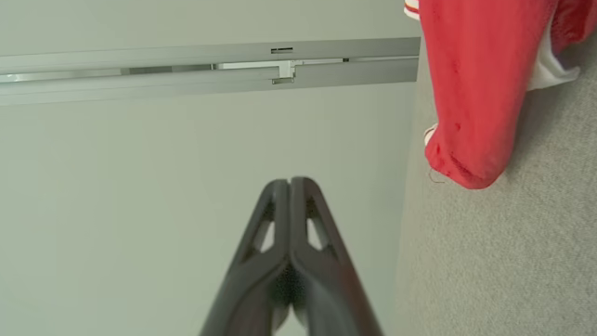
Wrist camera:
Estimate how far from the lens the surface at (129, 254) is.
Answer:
88.3 cm
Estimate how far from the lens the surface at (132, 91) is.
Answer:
71.9 cm
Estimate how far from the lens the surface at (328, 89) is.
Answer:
74.5 cm
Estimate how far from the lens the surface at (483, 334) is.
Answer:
25.7 cm
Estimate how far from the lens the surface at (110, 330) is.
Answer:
97.9 cm
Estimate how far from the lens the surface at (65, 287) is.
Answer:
91.3 cm
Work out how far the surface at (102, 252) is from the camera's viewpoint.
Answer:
87.6 cm
